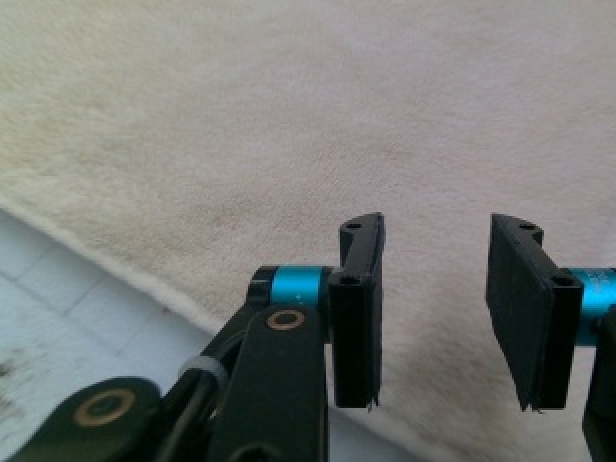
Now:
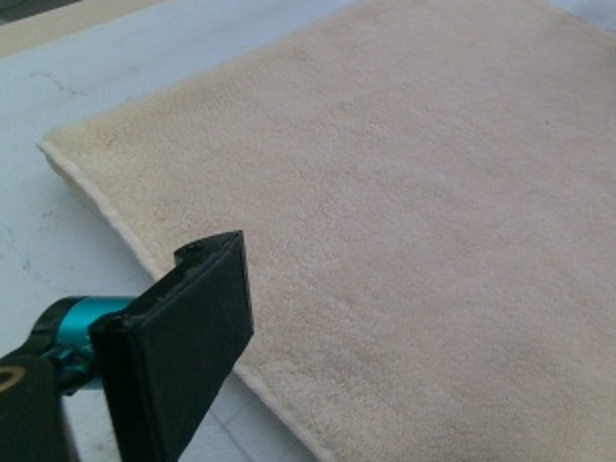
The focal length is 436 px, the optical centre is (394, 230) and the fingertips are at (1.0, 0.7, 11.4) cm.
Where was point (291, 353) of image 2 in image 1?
[30, 160]
